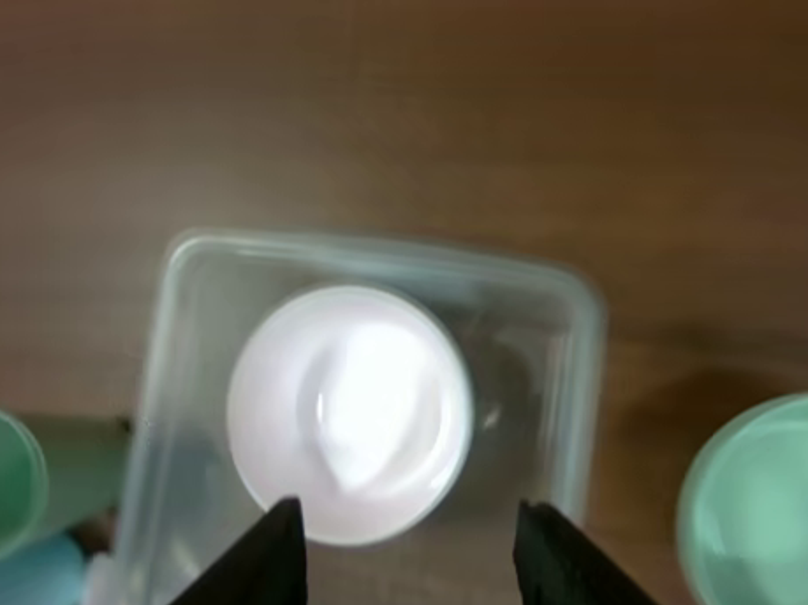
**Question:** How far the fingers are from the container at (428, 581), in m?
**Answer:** 0.242 m

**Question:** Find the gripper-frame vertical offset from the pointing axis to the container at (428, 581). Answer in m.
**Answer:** down by 0.190 m

